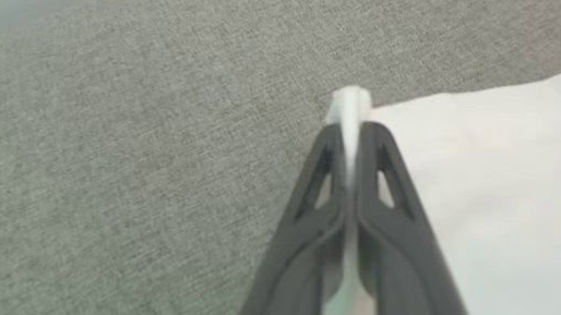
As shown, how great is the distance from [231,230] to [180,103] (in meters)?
0.05

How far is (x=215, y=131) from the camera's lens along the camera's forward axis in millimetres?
159

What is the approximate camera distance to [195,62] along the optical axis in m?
0.17

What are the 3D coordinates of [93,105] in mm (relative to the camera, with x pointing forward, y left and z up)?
(170, 58, 16)

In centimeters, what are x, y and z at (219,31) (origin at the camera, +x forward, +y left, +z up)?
(18.3, 2.1, 4.4)

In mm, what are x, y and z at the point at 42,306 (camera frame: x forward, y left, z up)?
(136, 58, -36)

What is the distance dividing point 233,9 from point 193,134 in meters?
0.06

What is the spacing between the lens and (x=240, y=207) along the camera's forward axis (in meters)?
0.14

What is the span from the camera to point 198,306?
13.3 cm

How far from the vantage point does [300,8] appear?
185mm

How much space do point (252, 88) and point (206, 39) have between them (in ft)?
0.09

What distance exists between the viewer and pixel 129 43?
0.18 meters

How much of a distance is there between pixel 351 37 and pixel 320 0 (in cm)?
2.2

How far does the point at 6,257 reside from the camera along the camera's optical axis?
5.68 inches

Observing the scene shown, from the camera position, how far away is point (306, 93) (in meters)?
0.16

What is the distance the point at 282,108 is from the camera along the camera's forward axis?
16.1 centimetres
